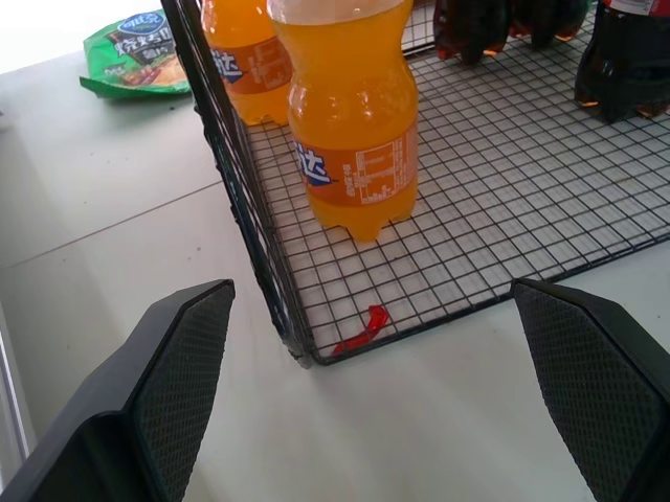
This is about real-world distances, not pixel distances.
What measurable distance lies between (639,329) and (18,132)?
477mm

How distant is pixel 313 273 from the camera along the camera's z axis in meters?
0.229

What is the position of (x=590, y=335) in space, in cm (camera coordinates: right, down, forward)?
(4.6, 1.5, 7.3)

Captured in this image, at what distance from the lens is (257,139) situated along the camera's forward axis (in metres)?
0.315

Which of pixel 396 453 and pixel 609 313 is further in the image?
pixel 396 453

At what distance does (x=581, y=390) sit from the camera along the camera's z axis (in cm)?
7.6

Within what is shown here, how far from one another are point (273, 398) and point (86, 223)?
19.3 centimetres

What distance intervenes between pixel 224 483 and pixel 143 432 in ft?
0.401

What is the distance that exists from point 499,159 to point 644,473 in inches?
9.18

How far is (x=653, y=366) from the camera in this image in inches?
2.47

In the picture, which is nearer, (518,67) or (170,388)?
(170,388)

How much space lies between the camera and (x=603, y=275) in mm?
197

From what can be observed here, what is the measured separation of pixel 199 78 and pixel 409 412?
0.476 ft

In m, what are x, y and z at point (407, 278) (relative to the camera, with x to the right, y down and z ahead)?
(0.038, 0.013, 0.216)

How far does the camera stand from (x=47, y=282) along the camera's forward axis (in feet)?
0.820

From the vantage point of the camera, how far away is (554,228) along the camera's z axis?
0.727ft

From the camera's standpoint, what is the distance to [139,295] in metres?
0.233

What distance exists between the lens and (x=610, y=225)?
0.217m

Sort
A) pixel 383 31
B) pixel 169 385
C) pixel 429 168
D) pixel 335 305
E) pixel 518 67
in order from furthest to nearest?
pixel 518 67, pixel 429 168, pixel 335 305, pixel 383 31, pixel 169 385

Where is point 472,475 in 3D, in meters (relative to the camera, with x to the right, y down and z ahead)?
(0.051, 0.082, 0.150)

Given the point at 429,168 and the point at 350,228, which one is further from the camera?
the point at 429,168

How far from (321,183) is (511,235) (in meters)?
0.106

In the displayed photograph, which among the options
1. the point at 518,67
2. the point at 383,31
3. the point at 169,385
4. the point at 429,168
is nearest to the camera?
the point at 169,385
